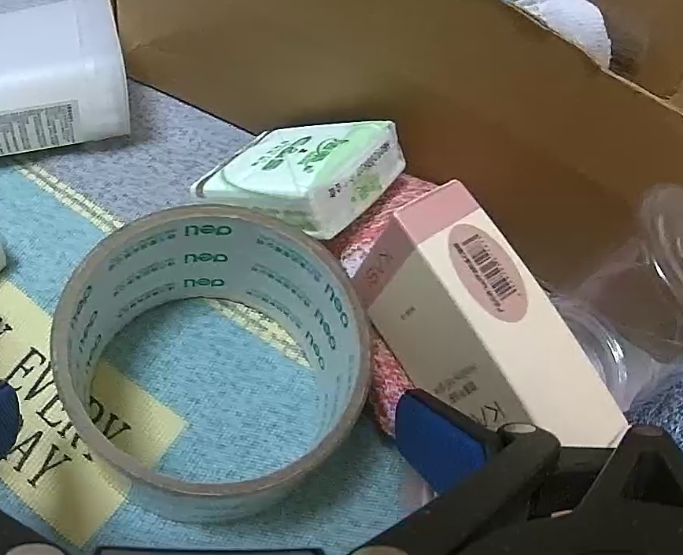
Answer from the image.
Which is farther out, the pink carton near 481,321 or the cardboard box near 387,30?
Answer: The cardboard box
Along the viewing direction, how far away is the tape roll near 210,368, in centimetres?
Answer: 18.7 cm
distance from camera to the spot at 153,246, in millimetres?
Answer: 167 mm
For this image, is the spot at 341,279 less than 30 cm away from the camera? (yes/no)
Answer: Yes
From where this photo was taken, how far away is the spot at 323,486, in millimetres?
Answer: 175 mm
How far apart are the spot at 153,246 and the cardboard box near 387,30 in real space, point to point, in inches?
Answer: 3.9 in
